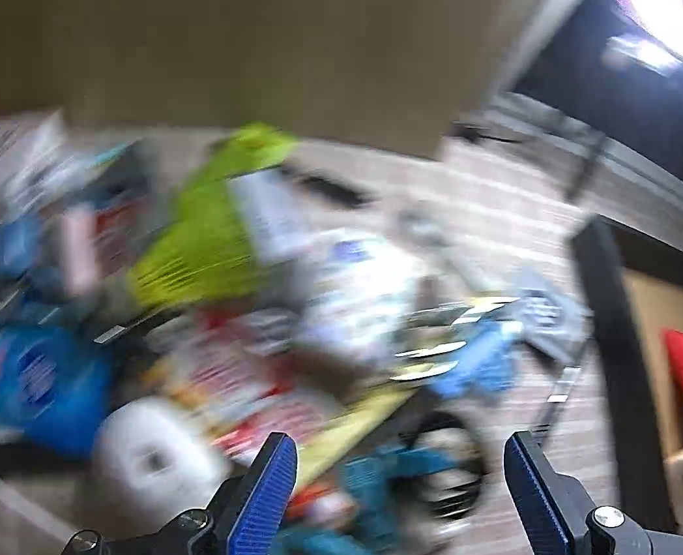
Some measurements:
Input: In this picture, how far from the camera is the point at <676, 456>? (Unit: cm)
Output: Somewhere near 23.7cm.
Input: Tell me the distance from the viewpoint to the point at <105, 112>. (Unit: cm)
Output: The point at <105, 112> sits about 30.4cm away.
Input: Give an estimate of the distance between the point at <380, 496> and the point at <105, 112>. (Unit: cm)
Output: approx 38.1cm
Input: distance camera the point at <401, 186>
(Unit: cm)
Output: The point at <401, 186> sits about 33.1cm away.
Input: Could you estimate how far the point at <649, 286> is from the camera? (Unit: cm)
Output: I'd say 37.0cm.
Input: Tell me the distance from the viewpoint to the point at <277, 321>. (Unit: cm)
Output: That's 21.8cm.
